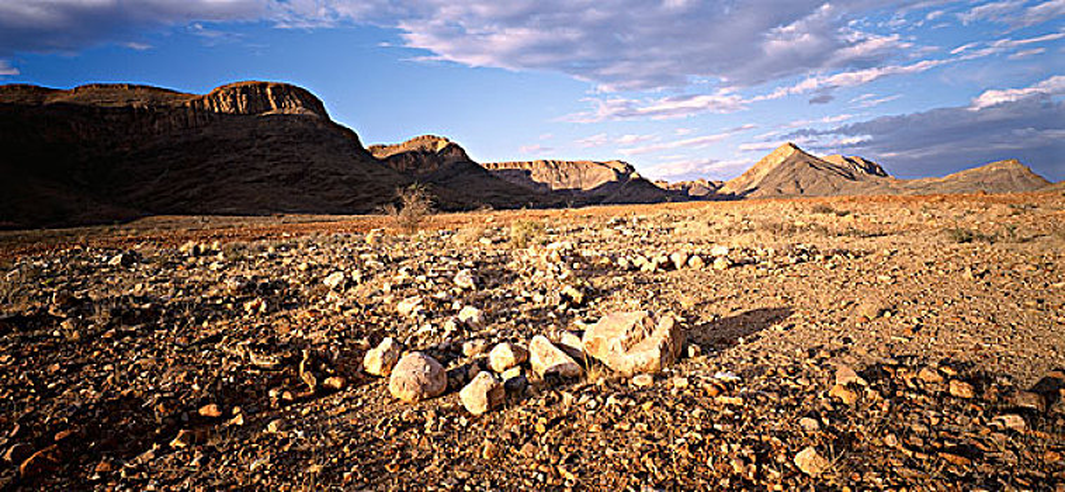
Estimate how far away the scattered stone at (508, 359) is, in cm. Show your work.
Edge pixels: (488, 365), (526, 349)
Physical span ≈ 35.7 cm
Span in pixels = √((526 - 488)² + (365 - 349)²) = 41 px
Focal length ≈ 460 px
Depth = focal length × physical span / span in pixels = 460 × 35.7 / 41 = 400.5 cm
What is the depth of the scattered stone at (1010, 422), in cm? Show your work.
Edge pixels: (991, 419), (1028, 424)
Physical span ≈ 20.4 cm
Span in pixels = √((1028 - 991)² + (424 - 419)²) = 37 px
Depth = focal length × physical span / span in pixels = 460 × 20.4 / 37 = 253.6 cm
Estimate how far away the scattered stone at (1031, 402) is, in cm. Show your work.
Edge pixels: (1013, 397), (1046, 404)
Physical span ≈ 20.3 cm
Span in pixels = √((1046 - 1013)² + (404 - 397)²) = 34 px
Depth = focal length × physical span / span in pixels = 460 × 20.3 / 34 = 274.6 cm
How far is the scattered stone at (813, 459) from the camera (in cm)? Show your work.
Edge pixels: (798, 452), (823, 472)
Physical span ≈ 16.9 cm
Span in pixels = √((823 - 798)² + (472 - 452)²) = 32 px
Depth = focal length × physical span / span in pixels = 460 × 16.9 / 32 = 242.9 cm
